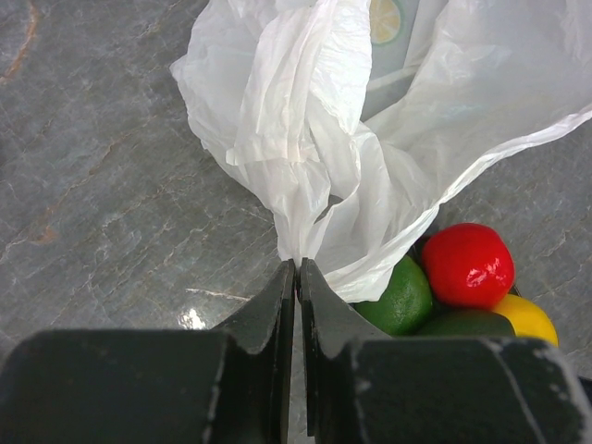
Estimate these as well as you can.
how far do the fingers have to go forward to get to the yellow fruit located at 531,323
Use a full sentence.
Answer:
The along-axis distance from the fingertips to the yellow fruit located at 531,323 works out to 46 mm.
Where does the yellow fruit located at 531,323 sit laterally compared with the fingertips? Use a full sentence.
Answer:
The left/right gap between the gripper fingers and the yellow fruit located at 531,323 measures 195 mm right.
